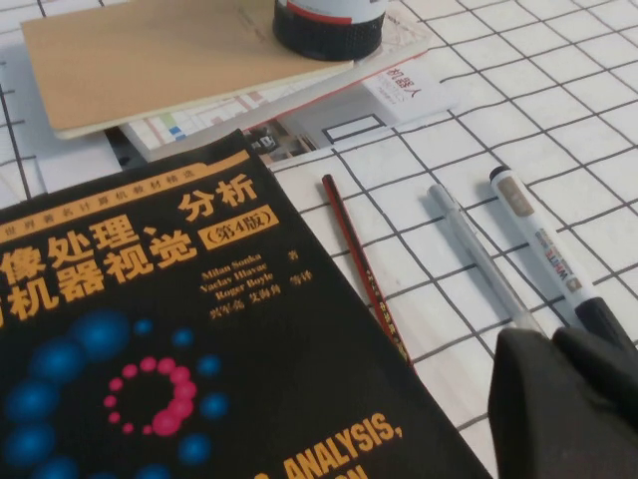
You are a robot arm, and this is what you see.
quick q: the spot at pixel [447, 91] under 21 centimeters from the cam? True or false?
False
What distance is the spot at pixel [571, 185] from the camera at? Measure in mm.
The distance from the camera to the spot at pixel [571, 185] is 404 millimeters.
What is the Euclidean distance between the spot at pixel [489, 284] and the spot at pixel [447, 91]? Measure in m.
As the crow flies, the spot at pixel [489, 284] to the spot at pixel [447, 91] is 0.19 meters.
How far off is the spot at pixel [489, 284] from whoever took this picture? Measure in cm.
The camera sees the spot at pixel [489, 284] at a depth of 35 centimeters.
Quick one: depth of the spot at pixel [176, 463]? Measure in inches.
The camera is separated from the spot at pixel [176, 463] by 10 inches.
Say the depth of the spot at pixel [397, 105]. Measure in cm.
Along the camera's viewing axis, the spot at pixel [397, 105] is 46 centimeters out.
